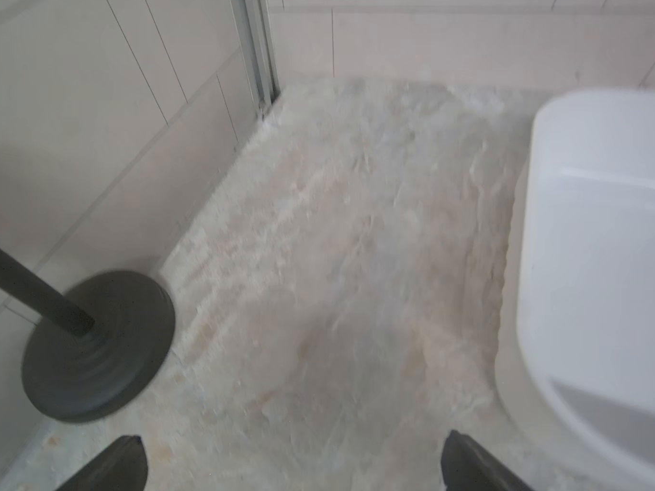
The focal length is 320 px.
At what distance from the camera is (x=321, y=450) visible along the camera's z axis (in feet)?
0.60

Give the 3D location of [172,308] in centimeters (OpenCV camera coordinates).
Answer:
(-12.1, 4.6, 23.8)

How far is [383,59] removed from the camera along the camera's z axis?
15.77 inches

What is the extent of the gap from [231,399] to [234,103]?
1.074 ft

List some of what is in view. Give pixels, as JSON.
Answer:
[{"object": "white box", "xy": [525, 311]}]

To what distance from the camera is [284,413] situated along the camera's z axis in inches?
7.69

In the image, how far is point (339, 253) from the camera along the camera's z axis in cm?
26.2

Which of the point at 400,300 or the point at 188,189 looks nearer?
the point at 400,300

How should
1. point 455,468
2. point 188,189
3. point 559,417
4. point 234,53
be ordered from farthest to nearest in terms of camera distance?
1. point 234,53
2. point 188,189
3. point 559,417
4. point 455,468

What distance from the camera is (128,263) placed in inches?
11.70

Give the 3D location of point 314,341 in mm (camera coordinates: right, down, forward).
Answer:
(-10, 63, 221)

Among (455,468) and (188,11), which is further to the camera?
(188,11)

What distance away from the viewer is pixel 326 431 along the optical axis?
18.8cm

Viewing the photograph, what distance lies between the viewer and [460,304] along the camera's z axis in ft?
0.76

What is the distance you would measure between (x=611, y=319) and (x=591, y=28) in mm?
271

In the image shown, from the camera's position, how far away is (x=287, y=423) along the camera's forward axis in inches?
7.54

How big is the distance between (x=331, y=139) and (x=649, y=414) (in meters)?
0.30

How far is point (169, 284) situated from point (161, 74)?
0.623 feet
